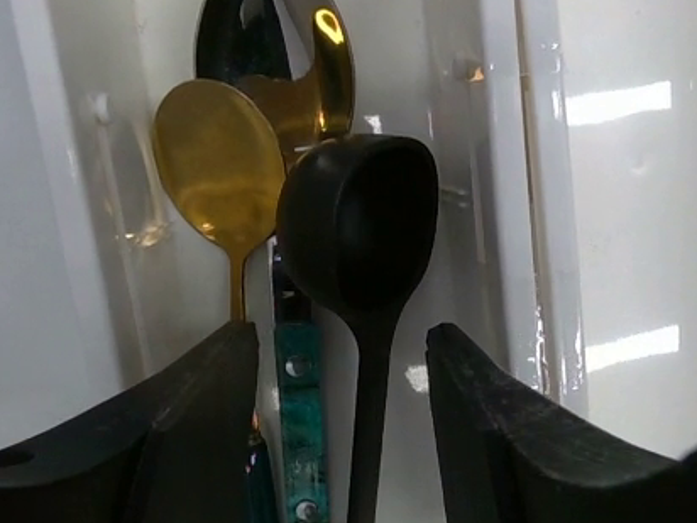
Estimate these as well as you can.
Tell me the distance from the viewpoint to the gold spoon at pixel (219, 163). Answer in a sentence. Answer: The gold spoon at pixel (219, 163) has a depth from the camera of 0.172m.
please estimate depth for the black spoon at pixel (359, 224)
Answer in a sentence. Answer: From the viewpoint of this photo, the black spoon at pixel (359, 224) is 0.155m away.
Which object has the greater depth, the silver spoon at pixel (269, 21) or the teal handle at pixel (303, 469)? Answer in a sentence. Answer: From the camera's viewpoint, the farther of the silver spoon at pixel (269, 21) and the teal handle at pixel (303, 469) is the teal handle.
